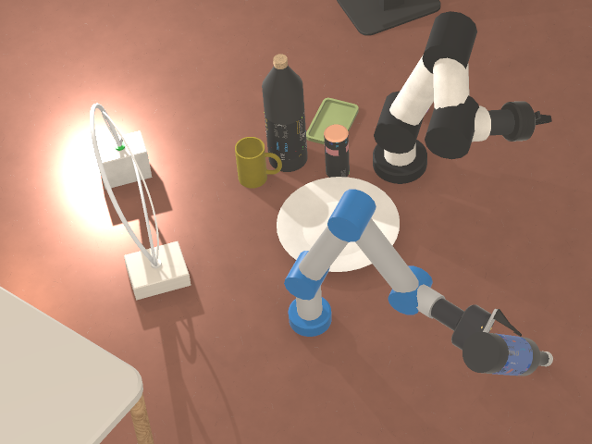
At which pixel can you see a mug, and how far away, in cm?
[253,162], 348.1 cm

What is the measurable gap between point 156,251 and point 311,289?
1.344 ft

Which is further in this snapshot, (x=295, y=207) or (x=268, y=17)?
(x=268, y=17)

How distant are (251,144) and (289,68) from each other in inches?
9.05

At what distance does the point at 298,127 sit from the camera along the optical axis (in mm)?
3473

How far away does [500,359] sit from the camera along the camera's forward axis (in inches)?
115.78

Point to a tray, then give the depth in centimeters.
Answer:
(329,117), 366.8 centimeters

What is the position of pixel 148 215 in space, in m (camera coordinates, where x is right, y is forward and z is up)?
(-0.324, 3.510, 0.013)

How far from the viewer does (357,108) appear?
3669 millimetres

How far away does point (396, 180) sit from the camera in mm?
3521

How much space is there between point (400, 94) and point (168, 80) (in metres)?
0.660

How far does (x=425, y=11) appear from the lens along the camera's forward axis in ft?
12.680

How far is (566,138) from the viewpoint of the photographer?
3594 mm

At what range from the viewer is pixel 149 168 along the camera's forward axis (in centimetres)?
355.5

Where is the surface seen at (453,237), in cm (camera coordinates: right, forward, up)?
(33.9, 342.9, -3.3)

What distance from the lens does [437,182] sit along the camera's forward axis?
3.529m

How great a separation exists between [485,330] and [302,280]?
1.211 feet

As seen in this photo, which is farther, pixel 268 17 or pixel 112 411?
pixel 268 17
